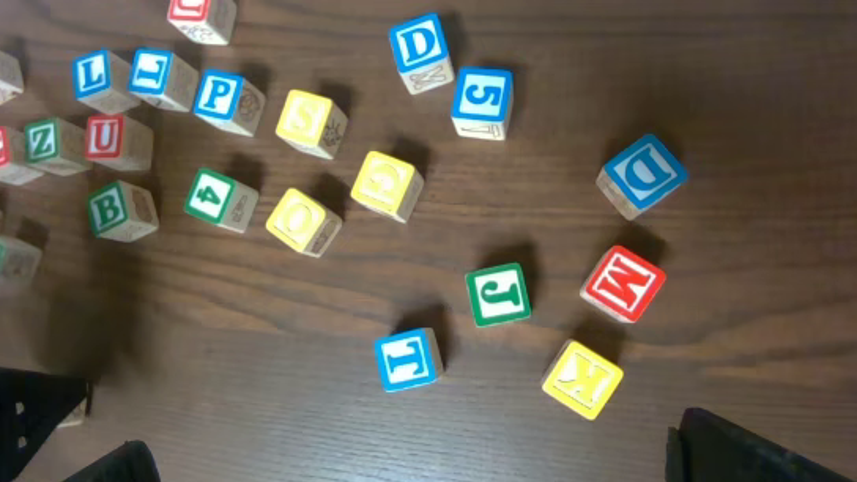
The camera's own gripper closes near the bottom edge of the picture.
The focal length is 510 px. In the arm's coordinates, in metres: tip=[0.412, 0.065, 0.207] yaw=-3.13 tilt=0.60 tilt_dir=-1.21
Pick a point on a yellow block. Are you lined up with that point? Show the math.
Yellow block: pixel (583, 378)
Going straight down, the gripper lands at: (483, 386)
Error right in the picture ≈ 0.053 m
Error up in the picture ≈ 0.007 m
Picture right, in the arm's axes = (cos(yaw), sin(yaw)) = (cos(-3.13), sin(-3.13)) = (-1.000, -0.012)
Picture up, in the arm's axes = (-sin(yaw), cos(yaw)) = (0.012, -1.000)
Move = error right * picture right + error up * picture up = 0.053 * (-1.000, -0.012) + 0.007 * (0.012, -1.000) = (-0.053, -0.008) m
New position = tip + move = (0.412, 0.065) + (-0.053, -0.008) = (0.359, 0.057) m
Distance to move = sqrt((-0.053)^2 + (-0.008)^2) = 0.054 m
Lined up (within 0.02 m)? 0.054 >= 0.02, so no
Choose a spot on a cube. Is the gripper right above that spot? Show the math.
Cube: pixel (643, 174)
Going straight down, the gripper lands at: (483, 386)
Error right in the picture ≈ 0.085 m
Error up in the picture ≈ 0.111 m
Picture right, in the arm's axes = (cos(yaw), sin(yaw)) = (cos(-3.13), sin(-3.13)) = (-1.000, -0.012)
Picture up, in the arm's axes = (-sin(yaw), cos(yaw)) = (0.012, -1.000)
Move = error right * picture right + error up * picture up = 0.085 * (-1.000, -0.012) + 0.111 * (0.012, -1.000) = (-0.084, -0.112) m
New position = tip + move = (0.412, 0.065) + (-0.084, -0.112) = (0.328, -0.047) m
Distance to move = sqrt((-0.084)^2 + (-0.112)^2) = 0.140 m
Lined up (within 0.02 m)? 0.140 >= 0.02, so no
